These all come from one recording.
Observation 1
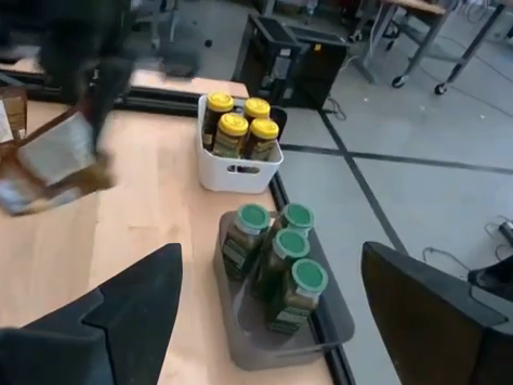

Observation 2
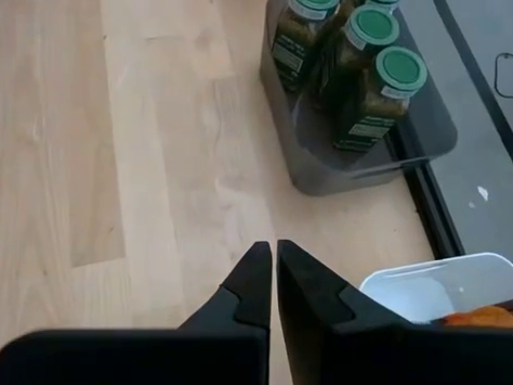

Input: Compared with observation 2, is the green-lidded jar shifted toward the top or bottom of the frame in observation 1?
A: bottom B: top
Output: A: bottom
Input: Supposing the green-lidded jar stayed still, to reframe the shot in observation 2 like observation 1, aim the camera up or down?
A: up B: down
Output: A: up
